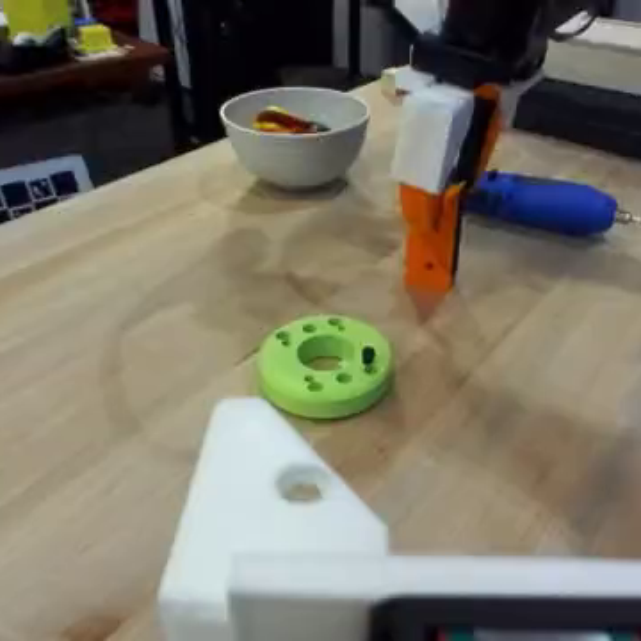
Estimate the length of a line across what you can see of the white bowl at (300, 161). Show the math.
Actual span: about 13.1 cm
Edge pixels: (228, 137), (364, 137)
Span in the image = 364 - 228 = 136 px
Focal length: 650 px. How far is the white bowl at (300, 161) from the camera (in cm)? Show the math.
Depth = focal length * actual span / span in the image = 650 * 13.1 / 136 = 62.6 cm
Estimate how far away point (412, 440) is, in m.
0.39
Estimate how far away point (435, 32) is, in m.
0.41
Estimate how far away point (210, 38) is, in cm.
251.6
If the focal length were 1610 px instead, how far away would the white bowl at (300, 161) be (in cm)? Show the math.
Depth = focal length * actual span / span in the image = 1610 * 13.1 / 136 = 155.1 cm
